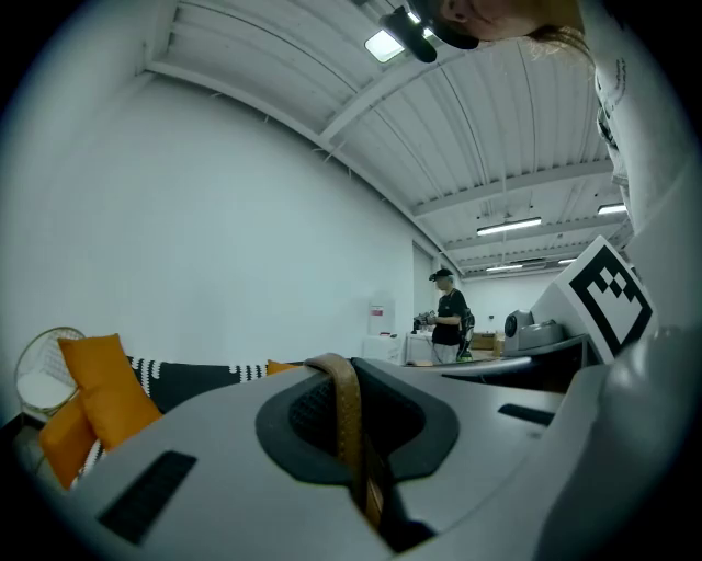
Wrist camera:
For the person at (448, 318) and the point at (480, 224), whose distance to the camera is larger? Reply in plain English.

The point at (480, 224) is the farther one.

How far is the point at (331, 135) from where the picture was taken? No need to be exact. Reply in plain English.

Around 1.4 meters.

Tell me if the point at (486, 176) is farther away than the point at (252, 358). (yes/no)

yes

how far is it the point at (486, 176) to the person at (448, 318)
No need to be exact. Reply in plain English.

Best guess: 2.1 meters.

Which is closest to the camera between the point at (432, 218) and the point at (373, 241)? Reply in plain English.

The point at (373, 241), I think.

Work out how far the point at (468, 244) is from the camera's viewpoint. No need to be exact. Reply in plain English.

Approximately 3.6 meters.

If you stretched a string from the point at (331, 135) straight to the point at (480, 224), how long would it be? No need to be exact. Reply in plain English.

I'd say 3.3 meters.

